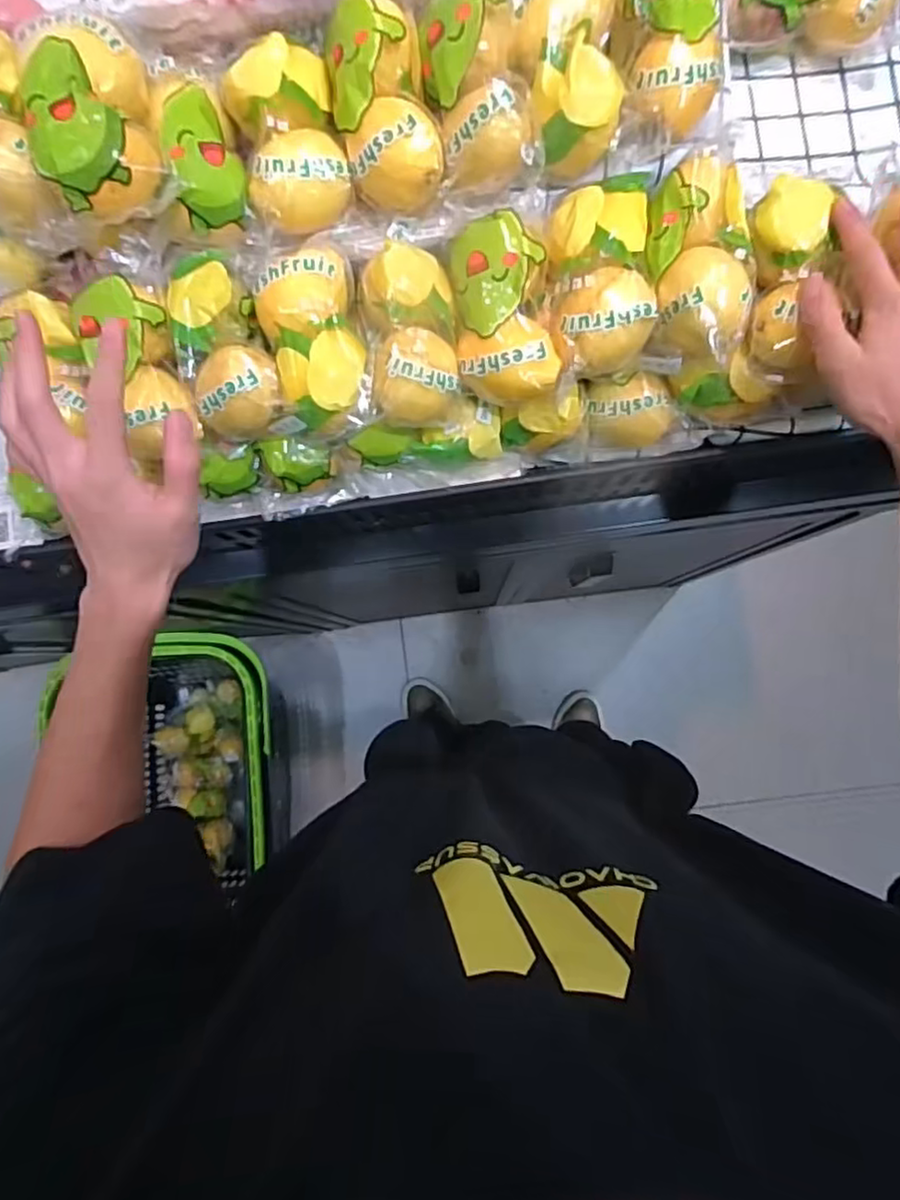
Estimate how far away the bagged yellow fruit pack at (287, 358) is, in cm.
46.9
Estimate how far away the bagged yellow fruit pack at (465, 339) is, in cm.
47.1
